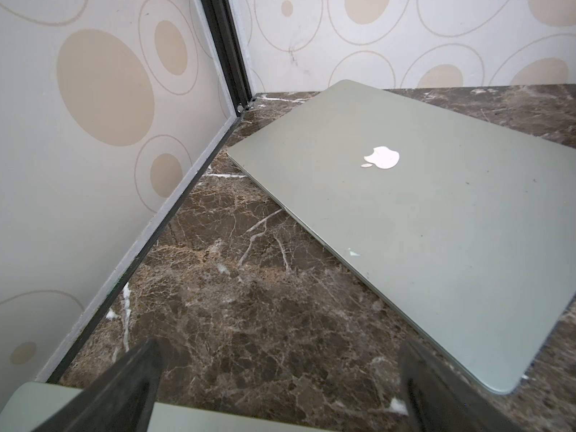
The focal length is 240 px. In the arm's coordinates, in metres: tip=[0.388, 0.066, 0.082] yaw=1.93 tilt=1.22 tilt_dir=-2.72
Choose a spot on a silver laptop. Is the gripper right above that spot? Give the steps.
Silver laptop: pixel (421, 231)
Going straight down, the gripper lands at: (297, 389)
Error right in the image ≈ 0.100 m
Error up in the image ≈ 0.087 m
Image right, in the arm's axes = (cos(yaw), sin(yaw)) = (cos(1.93), sin(1.93)) = (-0.352, 0.936)
Image up, in the arm's axes = (-sin(yaw), cos(yaw)) = (-0.936, -0.352)
Move = error right × image right + error up × image up = 0.100 × (-0.352, 0.936) + 0.087 × (-0.936, -0.352) = (-0.117, 0.063) m
Goal = tip + move = (0.388, 0.066) + (-0.117, 0.063) = (0.271, 0.129) m
Length of the move = √((-0.117)² + 0.063²) = 0.133 m
Lined up (within 0.02 m)? 0.133 ≥ 0.02, so no
